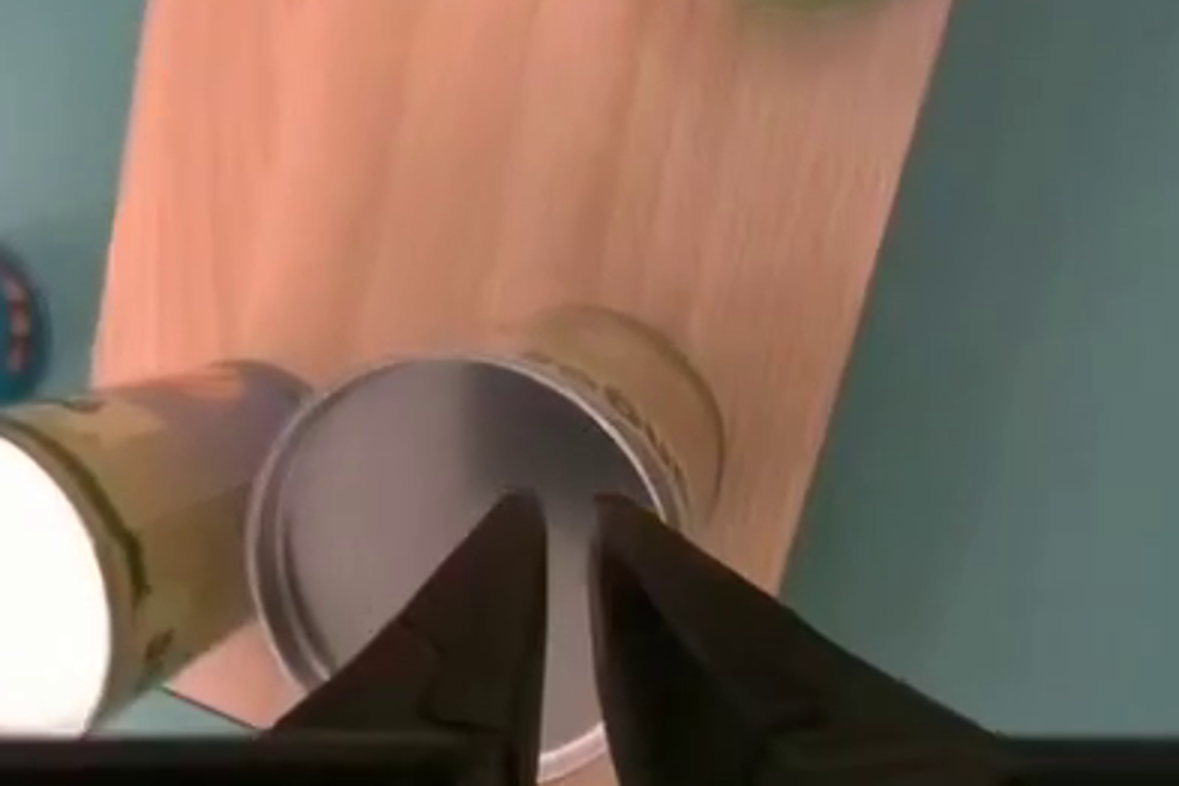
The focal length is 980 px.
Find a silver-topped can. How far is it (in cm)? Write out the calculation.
Pixel: (37, 568)
Opposite edges: (49, 402), (106, 714)
Apparent span = √((106 − 49)² + (714 − 402)²) = 317 px
Physical span ≈ 5.9 cm
Distance from the camera = focal length × physical span ÷ apparent span = 980 × 5.9 ÷ 317 = 18.2 cm
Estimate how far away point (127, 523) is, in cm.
17.4
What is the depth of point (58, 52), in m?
0.323
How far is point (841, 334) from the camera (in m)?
0.216
